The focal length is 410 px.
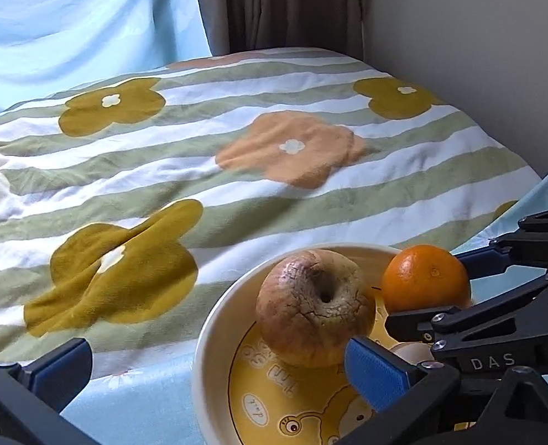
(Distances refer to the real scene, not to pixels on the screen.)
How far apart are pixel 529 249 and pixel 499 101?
0.93 meters

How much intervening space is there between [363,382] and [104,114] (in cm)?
92.4

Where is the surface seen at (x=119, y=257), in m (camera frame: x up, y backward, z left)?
(-0.049, -0.552, 0.218)

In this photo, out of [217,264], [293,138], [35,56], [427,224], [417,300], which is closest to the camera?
[417,300]

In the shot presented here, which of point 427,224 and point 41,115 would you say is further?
point 41,115

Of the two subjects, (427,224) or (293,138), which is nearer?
(427,224)

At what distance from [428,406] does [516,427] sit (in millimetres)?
21

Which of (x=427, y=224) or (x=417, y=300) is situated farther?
(x=427, y=224)

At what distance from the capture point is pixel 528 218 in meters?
0.23

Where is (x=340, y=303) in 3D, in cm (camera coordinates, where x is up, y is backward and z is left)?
(-4.5, -22.8, -3.8)

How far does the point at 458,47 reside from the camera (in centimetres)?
100.9

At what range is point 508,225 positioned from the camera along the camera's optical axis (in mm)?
404

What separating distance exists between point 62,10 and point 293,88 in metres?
0.83

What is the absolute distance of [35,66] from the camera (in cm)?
115.9

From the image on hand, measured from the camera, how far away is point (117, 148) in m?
0.79

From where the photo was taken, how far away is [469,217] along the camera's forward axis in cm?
63.1

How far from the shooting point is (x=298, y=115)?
2.884 feet

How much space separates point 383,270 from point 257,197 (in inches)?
14.97

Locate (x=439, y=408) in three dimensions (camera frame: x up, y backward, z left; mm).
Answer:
(-41, -82, -39)

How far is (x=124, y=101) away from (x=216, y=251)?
554 millimetres

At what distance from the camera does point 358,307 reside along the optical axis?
22.8 centimetres

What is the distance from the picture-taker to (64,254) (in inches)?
23.15

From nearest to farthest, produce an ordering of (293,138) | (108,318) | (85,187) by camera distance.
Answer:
1. (108,318)
2. (85,187)
3. (293,138)
